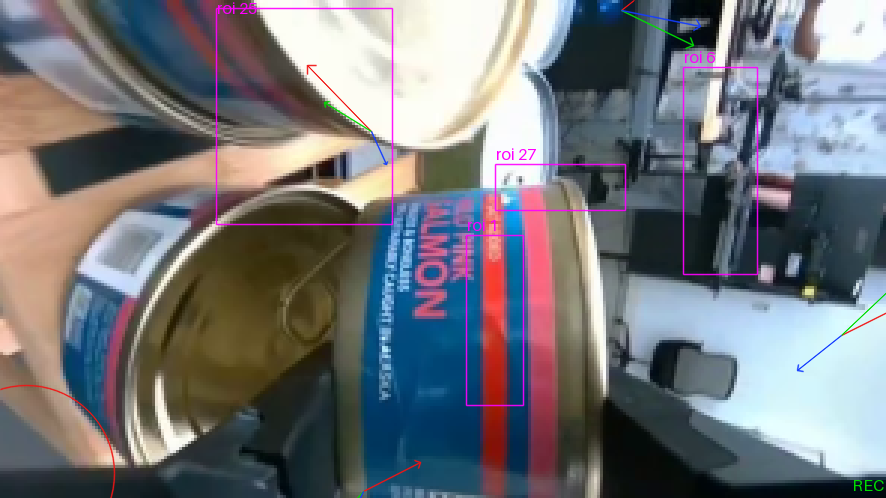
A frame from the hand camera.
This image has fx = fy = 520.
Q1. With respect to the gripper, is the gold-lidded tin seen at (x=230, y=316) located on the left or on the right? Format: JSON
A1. {"estimate": "left"}

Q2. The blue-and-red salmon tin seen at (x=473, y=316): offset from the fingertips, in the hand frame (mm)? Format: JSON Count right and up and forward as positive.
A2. {"right_mm": 3, "up_mm": 21, "forward_mm": -18}

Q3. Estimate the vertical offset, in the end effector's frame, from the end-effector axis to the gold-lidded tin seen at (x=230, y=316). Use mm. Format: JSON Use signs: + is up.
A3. {"up_mm": 9}

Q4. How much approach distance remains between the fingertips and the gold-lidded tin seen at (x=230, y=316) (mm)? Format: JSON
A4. {"estimate_mm": 10}

